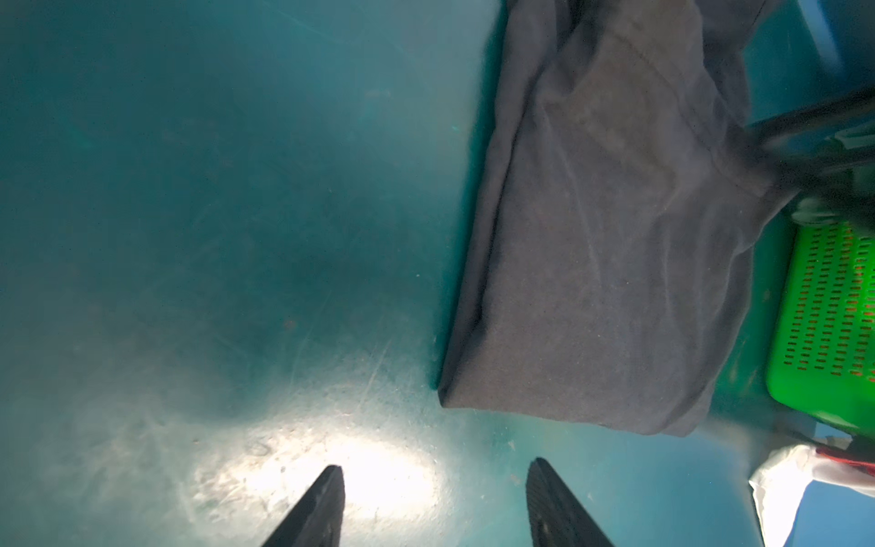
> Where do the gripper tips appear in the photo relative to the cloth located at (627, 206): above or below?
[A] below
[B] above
A
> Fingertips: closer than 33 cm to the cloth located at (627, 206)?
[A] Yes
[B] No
A
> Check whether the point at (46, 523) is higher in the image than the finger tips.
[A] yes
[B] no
B
